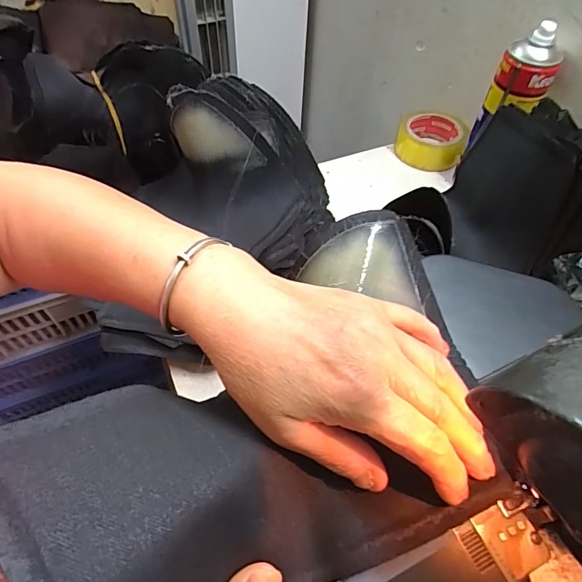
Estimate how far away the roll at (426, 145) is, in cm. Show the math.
Edges: (394, 141), (466, 141)
Real size: about 11.5 cm
Size in pixels = 466 - 394 = 72 px
Focal length: about 420 px
Depth = focal length * real size / size in pixels = 420 * 11.5 / 72 = 67.1 cm
